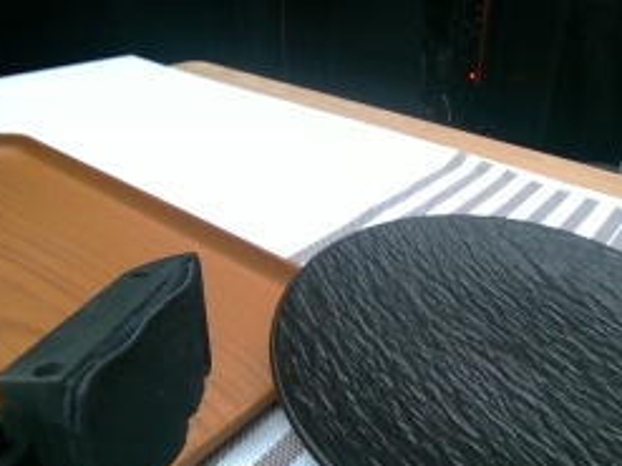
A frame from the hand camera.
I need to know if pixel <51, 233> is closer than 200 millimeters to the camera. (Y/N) N
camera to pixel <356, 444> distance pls Roughly 185 millimeters.
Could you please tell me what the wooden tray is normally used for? It is normally used for carrying or serving food and drinks.
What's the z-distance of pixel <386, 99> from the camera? The camera is 1756 millimeters from pixel <386, 99>.
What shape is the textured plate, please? Round.
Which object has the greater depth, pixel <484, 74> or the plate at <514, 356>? Pixel <484, 74> is more distant.
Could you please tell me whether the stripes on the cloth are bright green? No, they're grey.
